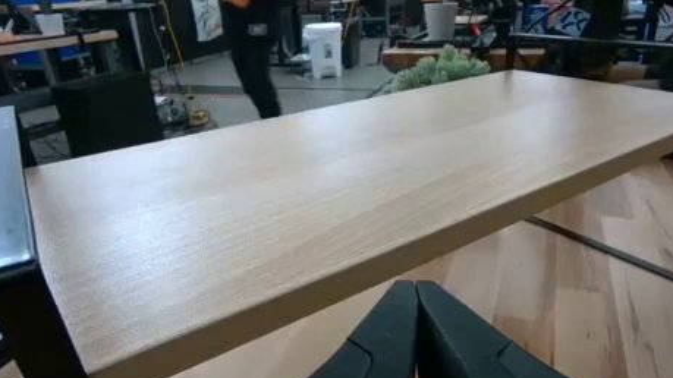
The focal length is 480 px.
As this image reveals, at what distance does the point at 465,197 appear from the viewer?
20.1 cm

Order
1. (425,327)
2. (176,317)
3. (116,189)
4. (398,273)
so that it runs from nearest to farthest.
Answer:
(425,327) < (176,317) < (398,273) < (116,189)

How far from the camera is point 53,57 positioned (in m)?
3.486

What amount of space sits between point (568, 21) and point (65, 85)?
3333 mm

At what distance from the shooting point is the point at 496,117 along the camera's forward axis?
305mm

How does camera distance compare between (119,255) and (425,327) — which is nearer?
(425,327)

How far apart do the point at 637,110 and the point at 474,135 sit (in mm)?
122

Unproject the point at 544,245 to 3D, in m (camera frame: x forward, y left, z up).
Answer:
(0.427, -0.195, -0.053)

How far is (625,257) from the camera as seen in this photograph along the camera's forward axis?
15.52 inches

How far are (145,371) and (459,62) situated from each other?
1.612ft

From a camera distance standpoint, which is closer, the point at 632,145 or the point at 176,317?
the point at 176,317

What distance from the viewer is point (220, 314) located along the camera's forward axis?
140 mm

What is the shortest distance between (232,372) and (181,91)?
4.928m

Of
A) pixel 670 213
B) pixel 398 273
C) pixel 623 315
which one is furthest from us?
pixel 670 213

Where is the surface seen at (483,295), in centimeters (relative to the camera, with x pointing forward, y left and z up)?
(36.7, -11.7, -8.5)

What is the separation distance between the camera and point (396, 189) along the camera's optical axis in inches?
8.38

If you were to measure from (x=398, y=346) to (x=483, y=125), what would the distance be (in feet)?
0.808

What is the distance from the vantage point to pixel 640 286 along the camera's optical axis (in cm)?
35.8

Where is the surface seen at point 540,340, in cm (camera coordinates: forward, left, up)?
(31.3, -14.2, -10.5)

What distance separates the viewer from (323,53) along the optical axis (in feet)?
18.446

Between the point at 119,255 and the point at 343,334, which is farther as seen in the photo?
the point at 343,334

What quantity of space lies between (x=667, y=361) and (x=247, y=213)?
0.285 metres

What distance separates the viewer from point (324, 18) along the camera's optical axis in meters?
5.673
